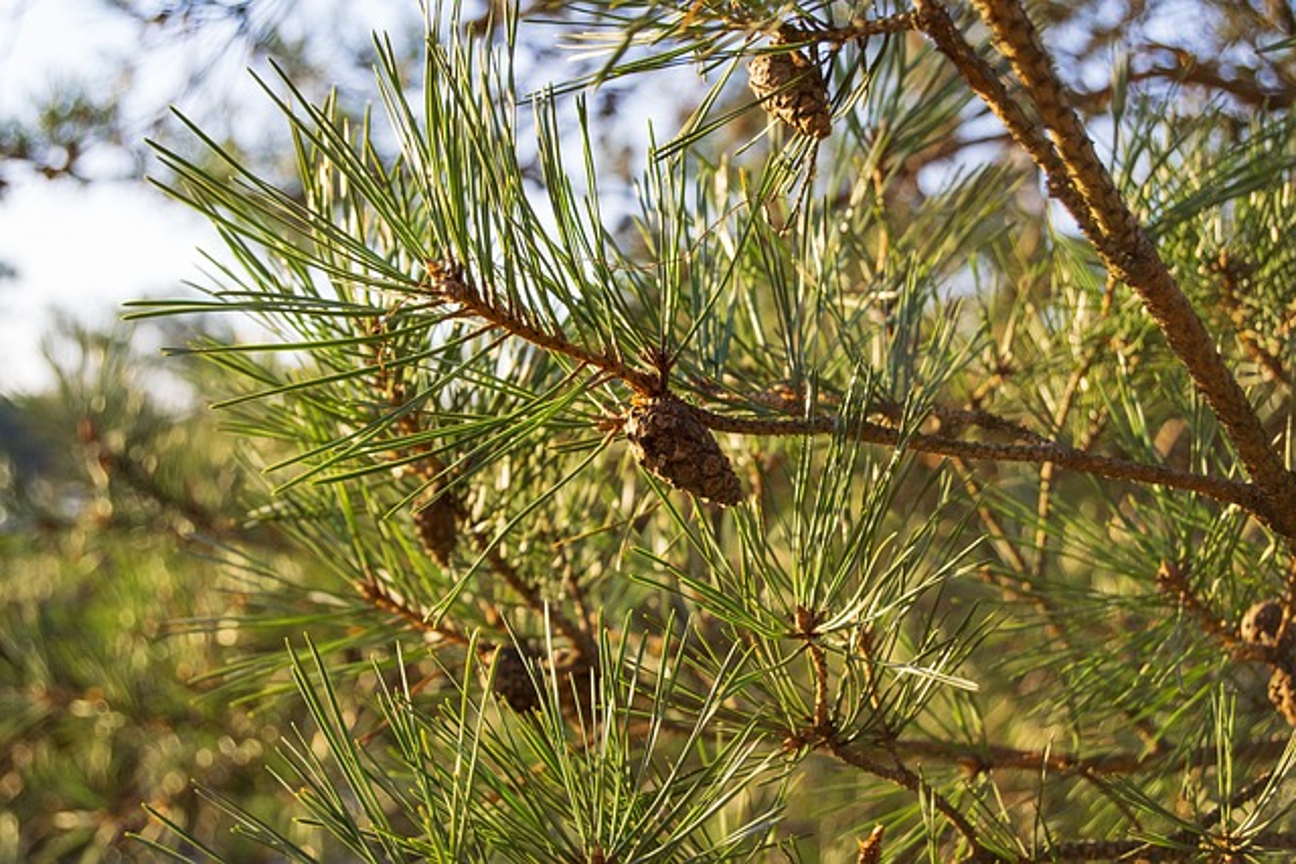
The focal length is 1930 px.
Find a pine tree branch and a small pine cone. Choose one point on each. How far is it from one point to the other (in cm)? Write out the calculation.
Pine tree branch: at (1005, 452), depth ~ 60.8 cm
Small pine cone: at (681, 450), depth ~ 57.1 cm
Offset across the image ~ 10.3 cm
Depth offset = 60.8 - 57.1 = 3.7 cm
Straight-line distance = sqrt(offset across the image**2 + depth offset**2) = sqrt(10.3**2 + 3.7**2) = 10.9 cm
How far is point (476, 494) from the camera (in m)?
0.770
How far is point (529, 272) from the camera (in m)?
0.577
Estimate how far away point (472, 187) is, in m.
0.572
